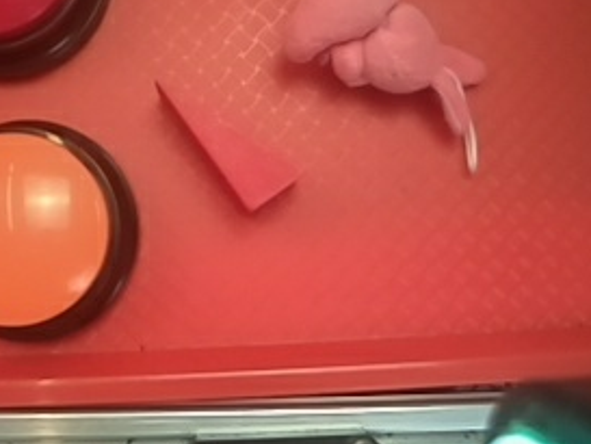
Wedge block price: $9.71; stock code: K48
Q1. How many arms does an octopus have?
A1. Eight arms

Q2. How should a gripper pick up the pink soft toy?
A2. Gently, by its soft body

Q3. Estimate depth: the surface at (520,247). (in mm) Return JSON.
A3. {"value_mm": 299}

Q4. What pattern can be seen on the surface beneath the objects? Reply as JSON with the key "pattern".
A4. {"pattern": "woven crosshatch"}

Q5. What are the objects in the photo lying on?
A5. They are lying on a red tray with a raised edge.

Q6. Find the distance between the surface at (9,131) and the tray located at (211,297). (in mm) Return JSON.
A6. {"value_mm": 101}

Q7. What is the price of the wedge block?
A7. $9.71

